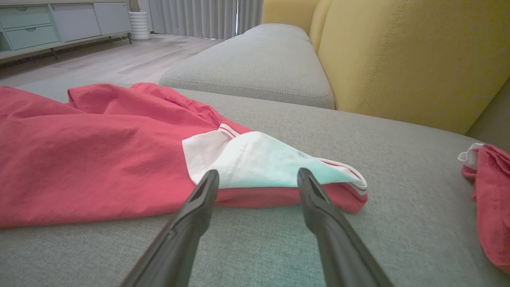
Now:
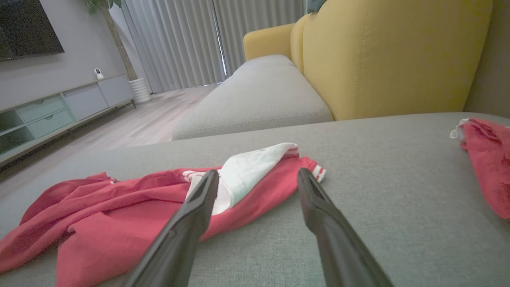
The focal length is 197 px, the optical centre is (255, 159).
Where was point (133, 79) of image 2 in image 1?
[134, 10]
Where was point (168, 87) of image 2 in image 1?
[171, 31]
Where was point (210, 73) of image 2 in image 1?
[220, 27]
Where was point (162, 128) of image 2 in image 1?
[155, 73]
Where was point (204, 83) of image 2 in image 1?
[211, 37]
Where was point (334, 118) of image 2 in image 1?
[336, 108]
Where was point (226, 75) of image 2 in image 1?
[236, 33]
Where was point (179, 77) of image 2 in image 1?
[185, 22]
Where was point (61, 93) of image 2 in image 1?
[49, 5]
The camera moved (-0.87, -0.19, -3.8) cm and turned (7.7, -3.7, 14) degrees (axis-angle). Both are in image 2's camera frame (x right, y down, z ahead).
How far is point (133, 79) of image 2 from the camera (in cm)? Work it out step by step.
Same point in image 1: (134, 10)
Lens distortion: too large to triangulate
Estimated depth ~ 308.8 cm
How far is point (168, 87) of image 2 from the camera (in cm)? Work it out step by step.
Same point in image 1: (171, 31)
Lens distortion: small
With the camera's turn undone = (171, 31) rotated by (-7.7, 3.7, -14) degrees = (168, 88)
Shift in y = 88 - 87 = 1 px, too small to triangulate
Estimated depth ~ 380.0 cm
